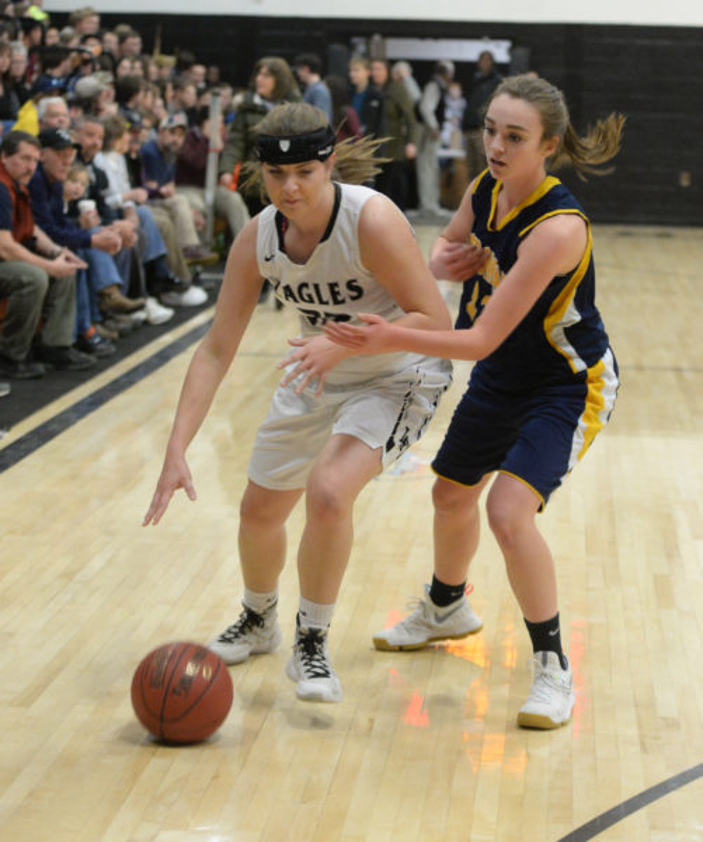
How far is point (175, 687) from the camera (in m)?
6.184
